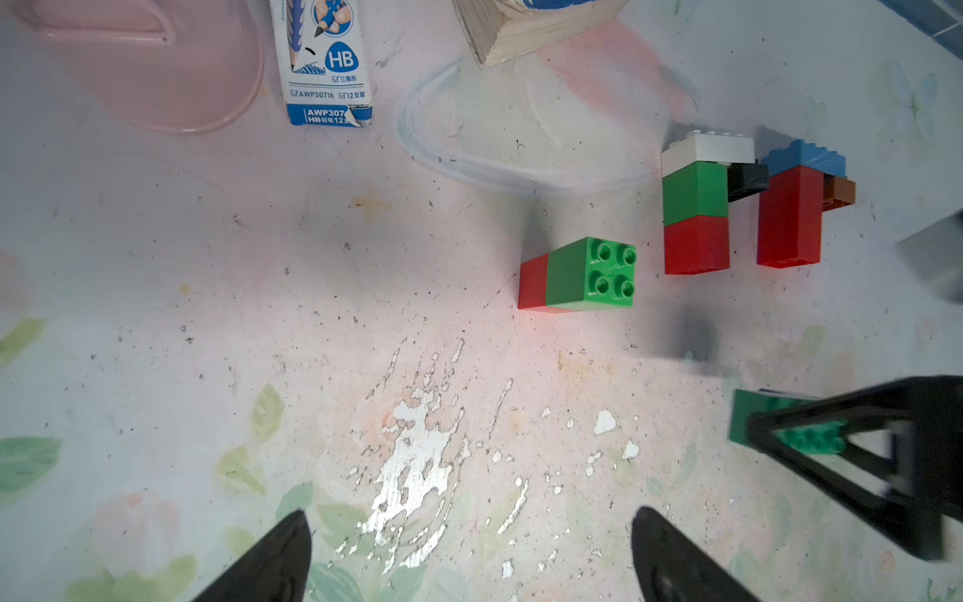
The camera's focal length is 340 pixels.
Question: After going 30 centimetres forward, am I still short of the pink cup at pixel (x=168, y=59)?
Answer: No.

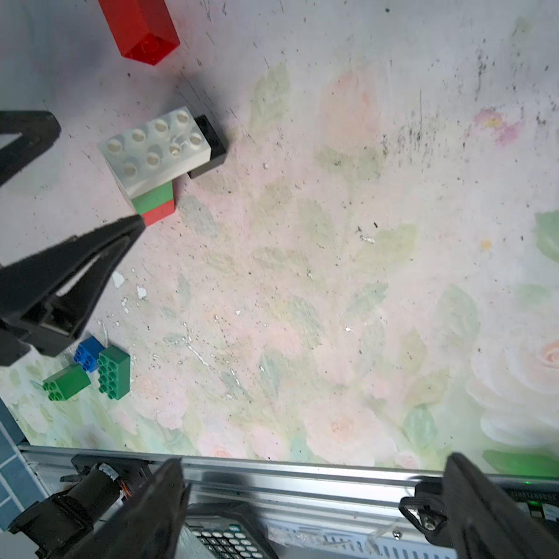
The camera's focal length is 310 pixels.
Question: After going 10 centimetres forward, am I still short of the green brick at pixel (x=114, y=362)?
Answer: Yes.

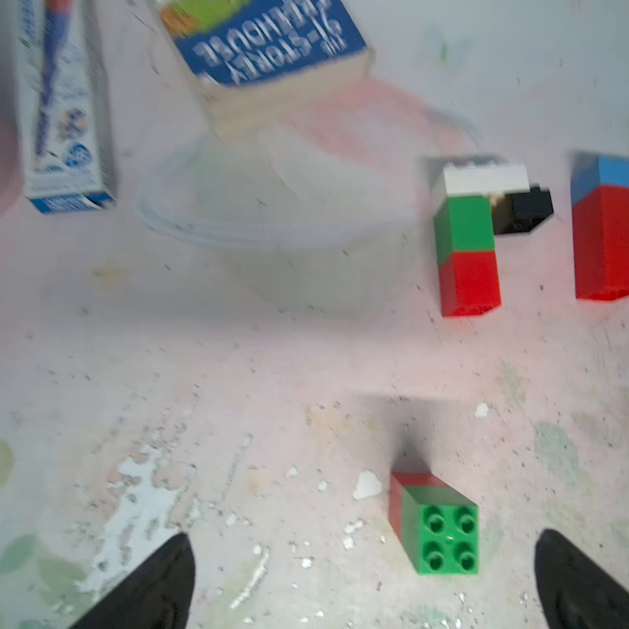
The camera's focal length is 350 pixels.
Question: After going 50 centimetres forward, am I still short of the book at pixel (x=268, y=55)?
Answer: No.

